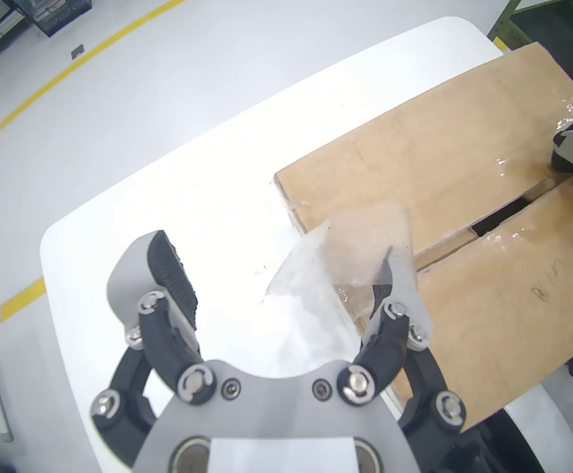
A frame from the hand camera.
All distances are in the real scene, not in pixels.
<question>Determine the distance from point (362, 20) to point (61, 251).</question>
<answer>67.8 inches</answer>
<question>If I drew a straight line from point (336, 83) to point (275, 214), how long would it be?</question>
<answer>10.5 inches</answer>
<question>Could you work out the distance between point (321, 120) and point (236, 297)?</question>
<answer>13.1 inches</answer>
